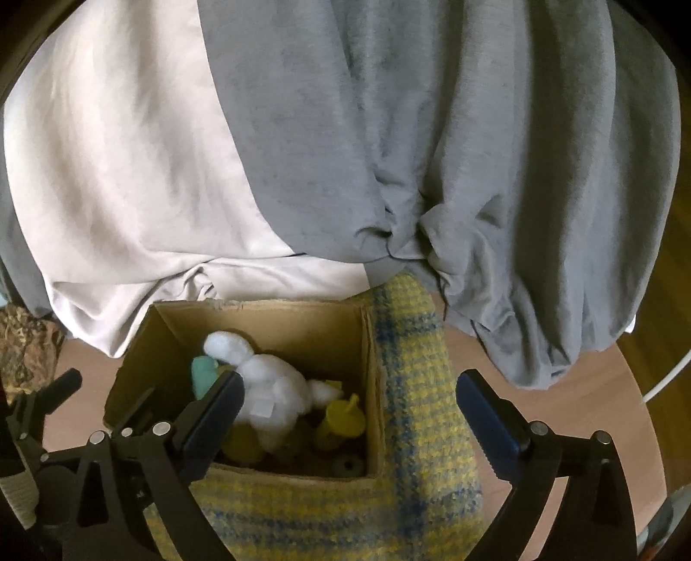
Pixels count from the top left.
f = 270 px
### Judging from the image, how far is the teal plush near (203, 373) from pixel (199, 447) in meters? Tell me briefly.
The straight-line distance between the teal plush near (203, 373) and pixel (199, 447) is 0.168 metres.

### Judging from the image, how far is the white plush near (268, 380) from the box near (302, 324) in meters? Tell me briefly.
The straight-line distance between the white plush near (268, 380) and the box near (302, 324) is 0.062 metres.

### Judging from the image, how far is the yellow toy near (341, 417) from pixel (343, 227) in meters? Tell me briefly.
The straight-line distance between the yellow toy near (341, 417) and pixel (343, 227) is 0.226 metres.

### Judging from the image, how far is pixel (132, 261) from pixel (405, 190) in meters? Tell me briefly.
The straight-line distance between pixel (132, 261) and pixel (405, 190) is 0.421 metres.

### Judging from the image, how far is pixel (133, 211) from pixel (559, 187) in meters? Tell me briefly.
The straight-line distance between pixel (133, 211) and pixel (559, 187) is 0.546 metres.

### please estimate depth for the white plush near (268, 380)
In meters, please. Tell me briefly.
The distance from the camera to the white plush near (268, 380) is 0.225 metres.

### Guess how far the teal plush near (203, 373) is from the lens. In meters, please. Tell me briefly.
The teal plush near (203, 373) sits 0.208 metres from the camera.

